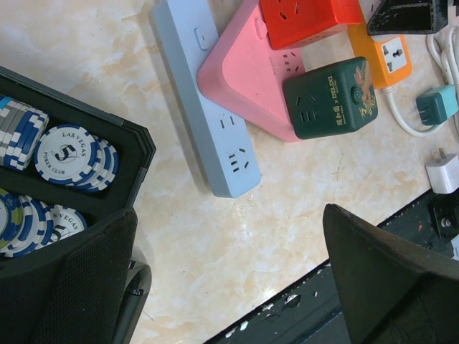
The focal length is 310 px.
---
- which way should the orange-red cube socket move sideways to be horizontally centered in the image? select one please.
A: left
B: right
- A
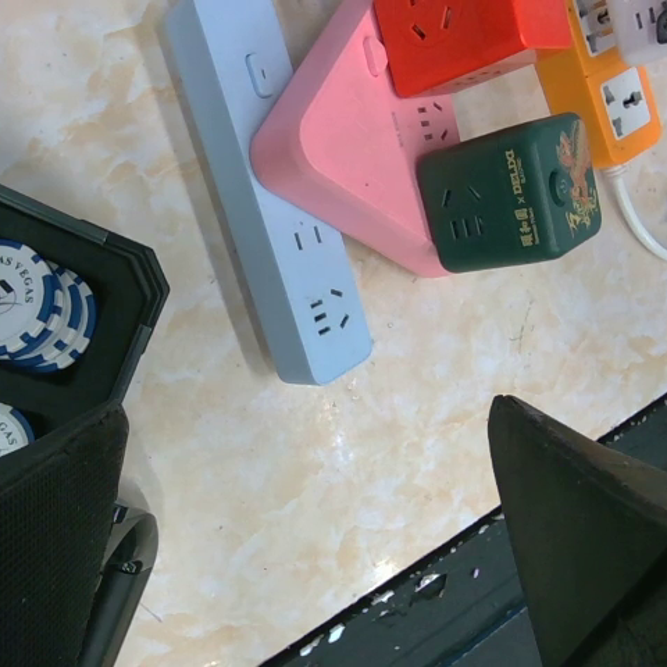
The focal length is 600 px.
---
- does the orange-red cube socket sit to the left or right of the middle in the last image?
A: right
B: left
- A
